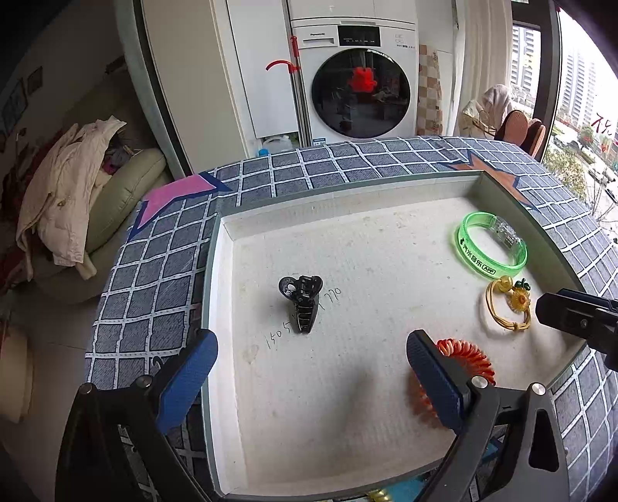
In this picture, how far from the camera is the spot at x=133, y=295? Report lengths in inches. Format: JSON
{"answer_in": 7.8}

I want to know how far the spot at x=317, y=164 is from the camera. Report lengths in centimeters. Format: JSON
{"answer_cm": 29.7}

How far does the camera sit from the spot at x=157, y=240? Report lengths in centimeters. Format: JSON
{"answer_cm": 24.7}

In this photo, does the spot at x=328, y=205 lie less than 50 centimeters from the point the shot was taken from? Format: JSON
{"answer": true}

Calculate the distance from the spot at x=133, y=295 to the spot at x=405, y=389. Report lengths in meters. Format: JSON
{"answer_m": 0.258}

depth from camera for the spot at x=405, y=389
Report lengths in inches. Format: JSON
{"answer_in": 4.7}

